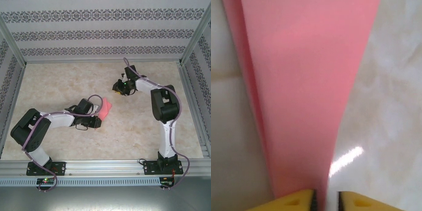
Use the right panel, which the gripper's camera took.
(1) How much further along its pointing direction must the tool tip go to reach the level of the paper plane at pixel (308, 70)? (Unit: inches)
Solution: about 0.7 inches
